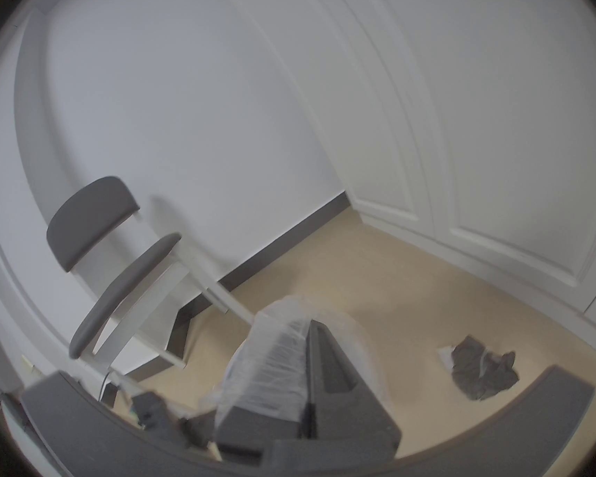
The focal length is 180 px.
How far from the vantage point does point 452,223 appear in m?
0.32

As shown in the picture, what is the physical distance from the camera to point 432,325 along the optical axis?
0.33m

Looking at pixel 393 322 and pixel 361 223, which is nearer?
pixel 393 322

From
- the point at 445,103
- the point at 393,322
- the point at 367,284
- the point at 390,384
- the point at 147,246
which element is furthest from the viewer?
the point at 147,246

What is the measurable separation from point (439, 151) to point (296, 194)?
0.67 meters

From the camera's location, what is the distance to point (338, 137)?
487mm

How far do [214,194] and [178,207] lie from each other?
0.18 m

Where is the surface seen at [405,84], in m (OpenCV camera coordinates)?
(0.179, -0.255, 0.207)

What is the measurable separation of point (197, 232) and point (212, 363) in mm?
564

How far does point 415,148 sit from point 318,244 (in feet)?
2.01

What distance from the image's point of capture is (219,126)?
65.5 centimetres

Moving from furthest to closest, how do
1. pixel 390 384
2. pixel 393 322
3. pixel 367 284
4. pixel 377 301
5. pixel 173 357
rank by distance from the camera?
pixel 173 357, pixel 367 284, pixel 377 301, pixel 393 322, pixel 390 384

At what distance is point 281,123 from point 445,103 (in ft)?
2.31

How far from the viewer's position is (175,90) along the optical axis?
20.97 inches

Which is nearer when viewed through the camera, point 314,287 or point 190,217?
point 314,287

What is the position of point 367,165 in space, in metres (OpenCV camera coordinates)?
(0.199, -0.208, 0.471)

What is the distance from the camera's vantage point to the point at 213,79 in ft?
1.85

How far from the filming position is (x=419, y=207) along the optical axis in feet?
1.27

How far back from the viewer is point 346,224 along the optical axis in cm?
85.0

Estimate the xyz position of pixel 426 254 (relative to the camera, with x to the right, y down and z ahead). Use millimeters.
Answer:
(398, 52, 479)

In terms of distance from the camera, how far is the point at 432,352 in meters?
0.29

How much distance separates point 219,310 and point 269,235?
46.1 cm

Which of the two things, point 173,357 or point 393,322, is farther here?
point 173,357
